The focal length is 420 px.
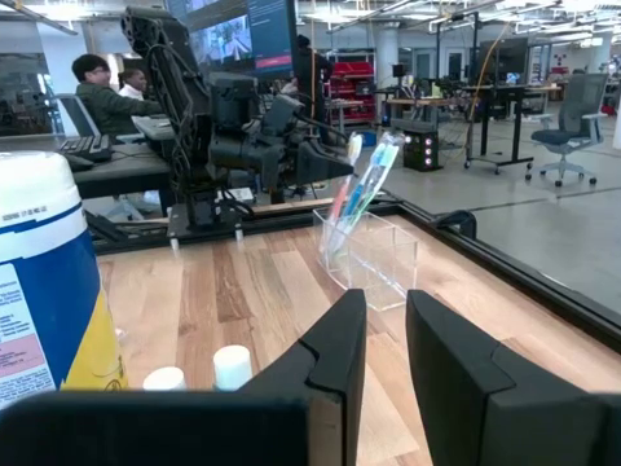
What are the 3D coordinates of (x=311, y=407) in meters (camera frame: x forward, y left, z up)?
(0.036, 0.000, -0.015)

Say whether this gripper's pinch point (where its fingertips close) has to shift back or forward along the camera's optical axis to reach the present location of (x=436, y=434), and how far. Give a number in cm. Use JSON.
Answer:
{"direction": "back", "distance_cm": 2.9}

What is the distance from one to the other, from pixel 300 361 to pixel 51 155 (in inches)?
11.15

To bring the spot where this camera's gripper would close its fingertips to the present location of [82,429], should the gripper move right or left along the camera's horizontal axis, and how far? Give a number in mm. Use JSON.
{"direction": "left", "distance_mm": 39}

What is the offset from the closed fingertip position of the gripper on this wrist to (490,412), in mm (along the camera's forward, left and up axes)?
(-52, -5, -6)

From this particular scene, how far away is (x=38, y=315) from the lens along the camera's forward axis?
10.51 inches

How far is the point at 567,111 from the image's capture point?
13.617 feet

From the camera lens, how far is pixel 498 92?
176.87 inches

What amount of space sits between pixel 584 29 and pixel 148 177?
5.901m

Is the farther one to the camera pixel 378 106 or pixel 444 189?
pixel 378 106

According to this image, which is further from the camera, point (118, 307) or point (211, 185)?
point (211, 185)

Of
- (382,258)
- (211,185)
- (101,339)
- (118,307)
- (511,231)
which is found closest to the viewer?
(101,339)

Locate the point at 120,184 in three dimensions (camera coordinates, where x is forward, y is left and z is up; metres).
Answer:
(1.127, 0.489, 0.126)

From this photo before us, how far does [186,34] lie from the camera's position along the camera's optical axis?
2.254ft

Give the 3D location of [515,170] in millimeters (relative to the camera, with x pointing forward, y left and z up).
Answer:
(4862, -2492, 761)

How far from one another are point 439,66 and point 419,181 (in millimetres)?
1581

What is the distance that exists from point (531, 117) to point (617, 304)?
3.618 metres

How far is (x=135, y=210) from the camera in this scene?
113.9 cm

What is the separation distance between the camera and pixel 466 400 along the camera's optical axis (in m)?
0.064

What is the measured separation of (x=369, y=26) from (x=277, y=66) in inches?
178.35

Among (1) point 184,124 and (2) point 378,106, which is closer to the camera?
(1) point 184,124

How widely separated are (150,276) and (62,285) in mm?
355

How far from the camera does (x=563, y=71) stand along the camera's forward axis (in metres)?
5.151

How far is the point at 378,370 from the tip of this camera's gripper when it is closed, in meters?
0.297

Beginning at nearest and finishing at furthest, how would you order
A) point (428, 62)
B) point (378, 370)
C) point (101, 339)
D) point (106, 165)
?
point (101, 339) → point (378, 370) → point (106, 165) → point (428, 62)

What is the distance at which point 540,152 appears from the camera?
5325 mm

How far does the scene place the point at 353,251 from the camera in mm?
550
